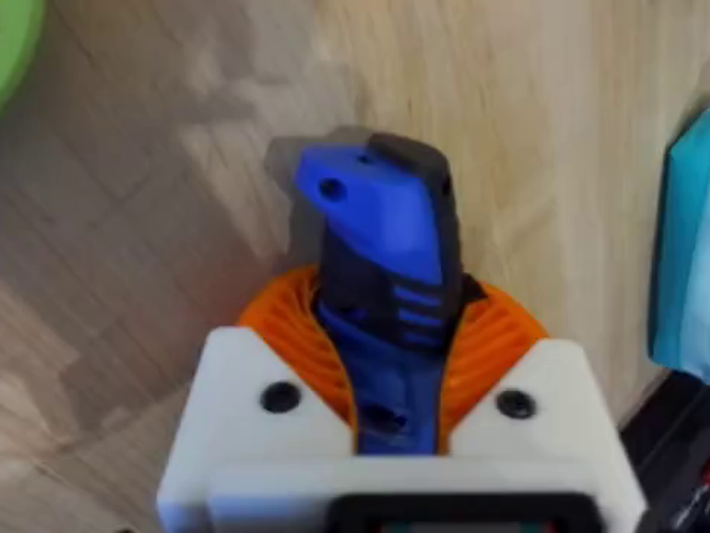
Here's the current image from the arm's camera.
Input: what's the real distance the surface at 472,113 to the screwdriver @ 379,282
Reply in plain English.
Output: roughly 89 mm
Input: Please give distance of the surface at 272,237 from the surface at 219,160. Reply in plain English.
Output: Roughly 32 mm.
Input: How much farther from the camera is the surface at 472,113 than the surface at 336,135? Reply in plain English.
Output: Estimated 33 mm.
